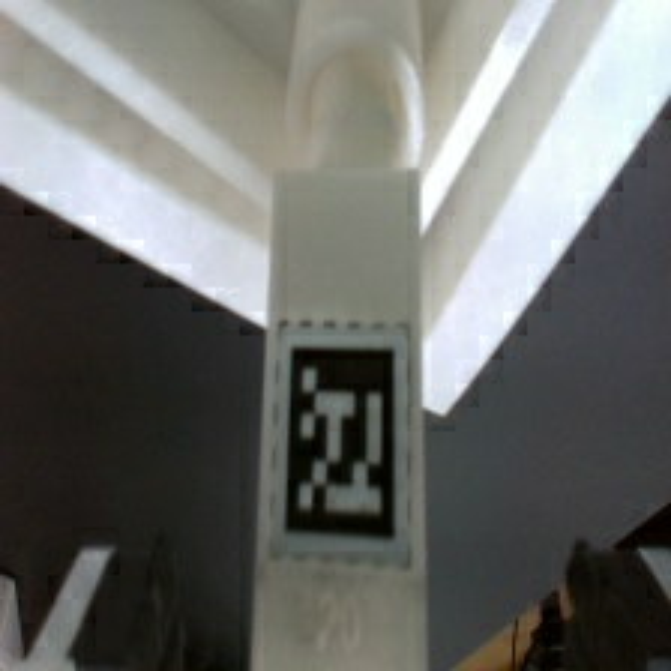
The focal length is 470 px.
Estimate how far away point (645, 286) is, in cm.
17.3
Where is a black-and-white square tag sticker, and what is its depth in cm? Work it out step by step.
Location: (339, 483)
Edge pixels: (276, 443), (404, 446)
Size in the image = sqrt((404 - 276)^2 + (446 - 443)^2) = 128 px
Actual size: about 2.4 cm
Depth = focal length * actual size / size in the image = 470 * 2.4 / 128 = 8.8 cm
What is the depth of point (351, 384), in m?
0.090
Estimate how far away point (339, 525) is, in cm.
8.6
